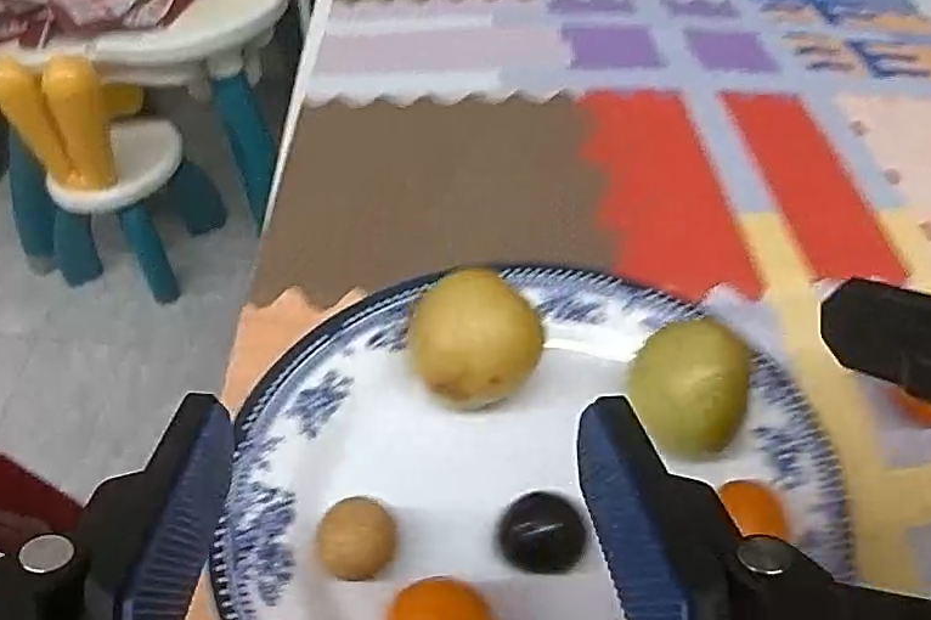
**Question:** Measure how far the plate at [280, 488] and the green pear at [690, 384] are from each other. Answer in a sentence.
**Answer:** distance from the plate to the green pear at [690, 384] is roughly 14.1 centimeters

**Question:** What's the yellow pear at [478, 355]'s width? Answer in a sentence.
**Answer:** Measured across, the yellow pear at [478, 355] comes to 4.8 centimeters.

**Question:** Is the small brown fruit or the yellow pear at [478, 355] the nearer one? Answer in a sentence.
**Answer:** Looking at the small brown fruit and the yellow pear at [478, 355], the camera sits closer to the small brown fruit.

